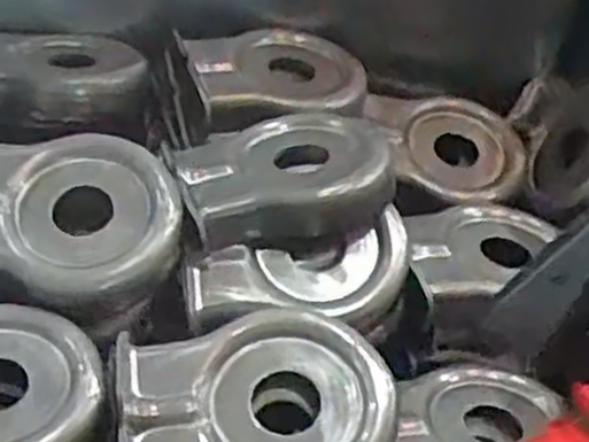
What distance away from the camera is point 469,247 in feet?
1.761

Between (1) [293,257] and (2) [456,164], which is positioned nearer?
(1) [293,257]

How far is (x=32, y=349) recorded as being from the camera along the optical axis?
0.406 m

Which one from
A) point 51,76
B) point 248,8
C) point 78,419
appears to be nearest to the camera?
point 78,419

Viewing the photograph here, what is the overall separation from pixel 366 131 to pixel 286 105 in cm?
6.1

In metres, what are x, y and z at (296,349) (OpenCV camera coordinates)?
(0.001, 0.060, 0.412)

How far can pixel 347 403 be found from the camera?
399 mm

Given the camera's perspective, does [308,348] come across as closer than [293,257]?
Yes

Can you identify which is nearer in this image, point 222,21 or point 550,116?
point 550,116

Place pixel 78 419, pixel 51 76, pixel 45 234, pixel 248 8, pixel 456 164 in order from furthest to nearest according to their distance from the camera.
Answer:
pixel 248 8, pixel 456 164, pixel 51 76, pixel 45 234, pixel 78 419

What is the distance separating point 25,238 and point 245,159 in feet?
0.442

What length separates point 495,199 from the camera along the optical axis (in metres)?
0.583

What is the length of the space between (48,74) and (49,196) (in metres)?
0.141

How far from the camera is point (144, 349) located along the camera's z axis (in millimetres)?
408

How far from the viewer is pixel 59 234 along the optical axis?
43.2cm

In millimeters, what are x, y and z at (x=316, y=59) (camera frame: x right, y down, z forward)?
(14, -108, 587)

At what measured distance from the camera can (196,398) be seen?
0.391m

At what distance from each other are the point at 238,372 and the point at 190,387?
0.023 m

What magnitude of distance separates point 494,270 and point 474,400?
0.246 feet

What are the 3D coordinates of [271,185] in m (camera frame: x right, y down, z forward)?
(-0.012, -0.019, 0.474)

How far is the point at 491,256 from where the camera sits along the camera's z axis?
0.534m

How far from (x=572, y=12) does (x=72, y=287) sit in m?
0.415

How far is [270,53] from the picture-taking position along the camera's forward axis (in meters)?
0.584
